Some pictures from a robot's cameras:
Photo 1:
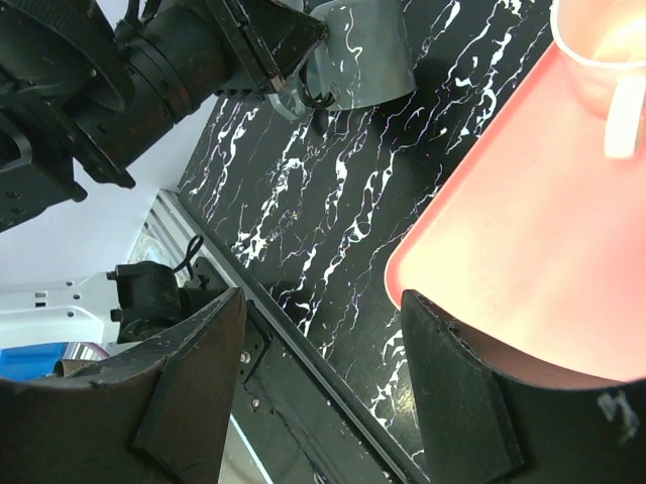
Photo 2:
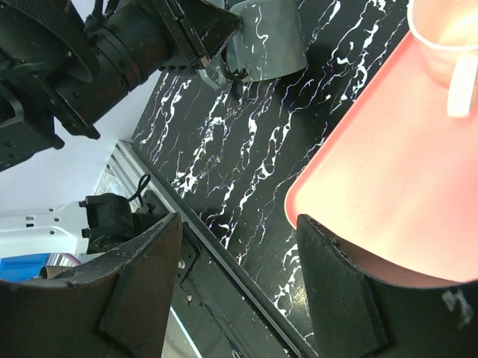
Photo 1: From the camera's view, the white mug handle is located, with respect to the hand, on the right.
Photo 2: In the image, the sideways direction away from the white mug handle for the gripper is left.
